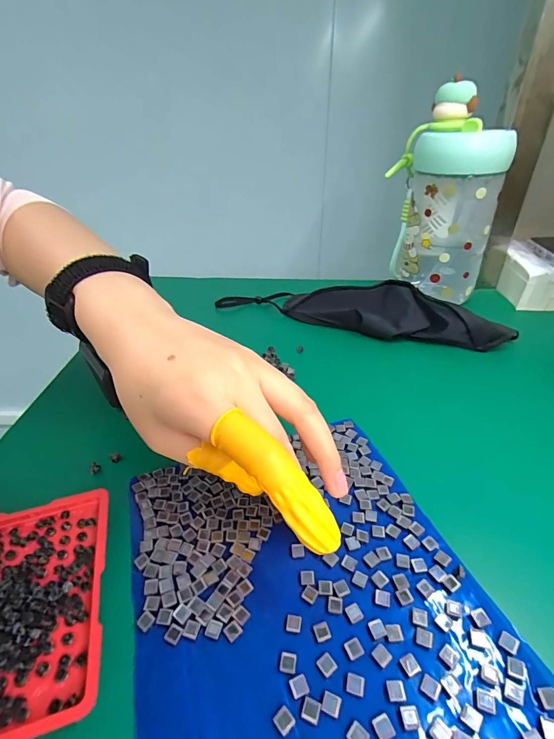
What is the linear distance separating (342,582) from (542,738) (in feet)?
0.260

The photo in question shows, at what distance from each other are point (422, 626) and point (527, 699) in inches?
1.53

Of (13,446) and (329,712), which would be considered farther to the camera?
(13,446)

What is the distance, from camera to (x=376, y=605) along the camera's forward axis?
0.529ft

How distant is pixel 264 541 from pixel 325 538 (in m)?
0.055

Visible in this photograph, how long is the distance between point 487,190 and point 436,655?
357 mm

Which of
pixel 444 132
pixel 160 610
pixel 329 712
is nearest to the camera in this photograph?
pixel 329 712

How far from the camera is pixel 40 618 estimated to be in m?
0.158

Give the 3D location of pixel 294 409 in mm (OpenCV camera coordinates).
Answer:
(8, 19, 177)

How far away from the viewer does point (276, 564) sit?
0.177 m

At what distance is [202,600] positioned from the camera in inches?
6.45

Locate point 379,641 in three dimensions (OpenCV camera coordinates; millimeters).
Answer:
(41, 110, 150)

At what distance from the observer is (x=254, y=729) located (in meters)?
0.131

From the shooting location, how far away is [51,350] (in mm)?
1050

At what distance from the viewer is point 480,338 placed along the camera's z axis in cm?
32.3

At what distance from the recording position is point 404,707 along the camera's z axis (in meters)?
0.133

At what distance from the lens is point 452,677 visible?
0.140 metres

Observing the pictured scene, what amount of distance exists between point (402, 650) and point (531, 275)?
14.68 inches

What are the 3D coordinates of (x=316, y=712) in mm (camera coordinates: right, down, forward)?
(14, 123, 133)

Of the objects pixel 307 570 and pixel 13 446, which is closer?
pixel 307 570

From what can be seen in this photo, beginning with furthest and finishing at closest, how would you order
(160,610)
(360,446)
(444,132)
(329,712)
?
1. (444,132)
2. (360,446)
3. (160,610)
4. (329,712)

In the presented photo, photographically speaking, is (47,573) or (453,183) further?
(453,183)

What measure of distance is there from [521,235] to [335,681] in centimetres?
47.8
